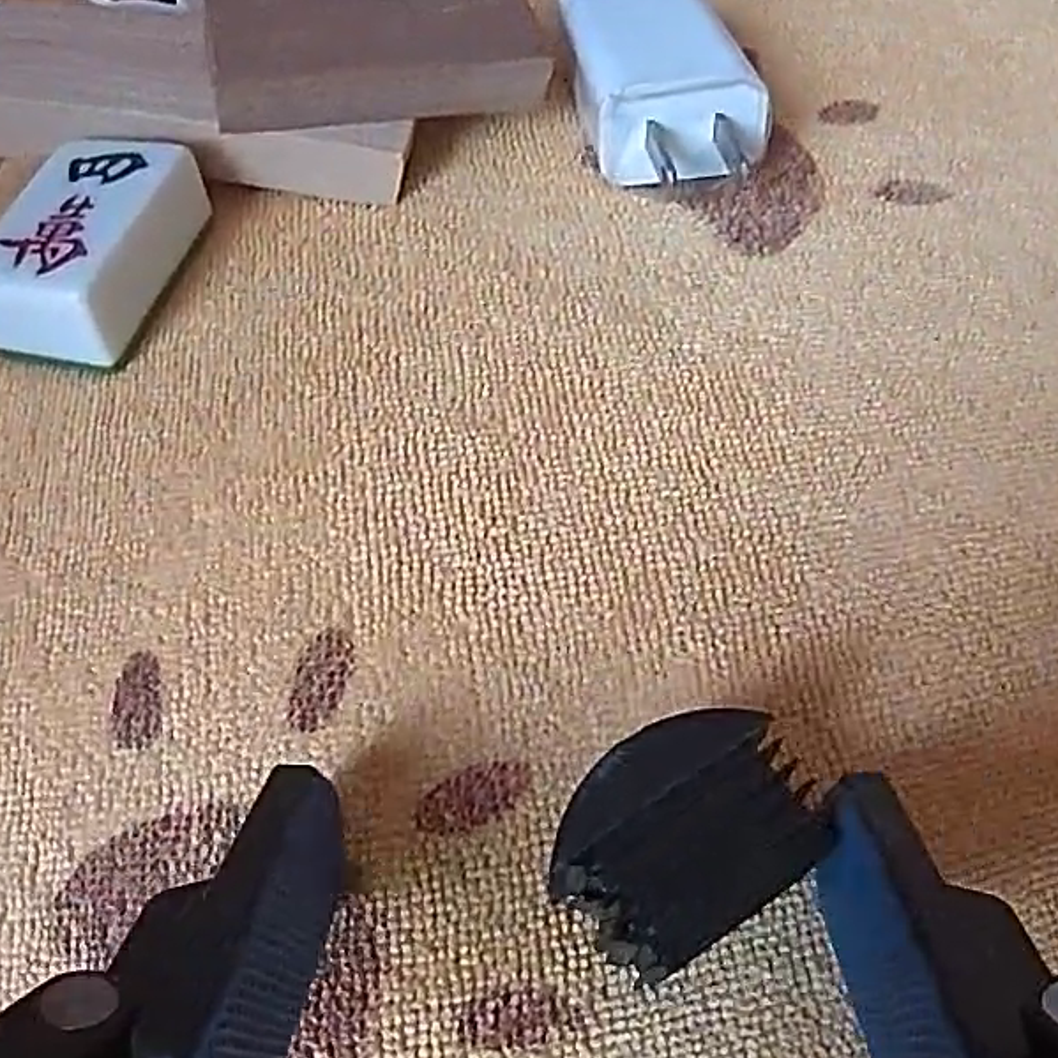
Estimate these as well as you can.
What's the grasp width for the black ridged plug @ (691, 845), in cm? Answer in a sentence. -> The black ridged plug @ (691, 845) is roughly 2.7cm across.
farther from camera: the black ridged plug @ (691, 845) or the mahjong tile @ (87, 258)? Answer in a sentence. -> Of the black ridged plug @ (691, 845) and the mahjong tile @ (87, 258), the one with the larger depth is the mahjong tile.
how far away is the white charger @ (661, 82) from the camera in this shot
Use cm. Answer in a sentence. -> From the lens, the white charger @ (661, 82) is about 17.5cm away.
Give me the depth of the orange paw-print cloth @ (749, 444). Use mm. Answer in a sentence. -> The camera is separated from the orange paw-print cloth @ (749, 444) by 158mm.
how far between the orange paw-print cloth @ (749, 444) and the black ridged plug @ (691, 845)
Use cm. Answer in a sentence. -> The black ridged plug @ (691, 845) lies at a distance from the orange paw-print cloth @ (749, 444) of about 6.7cm.
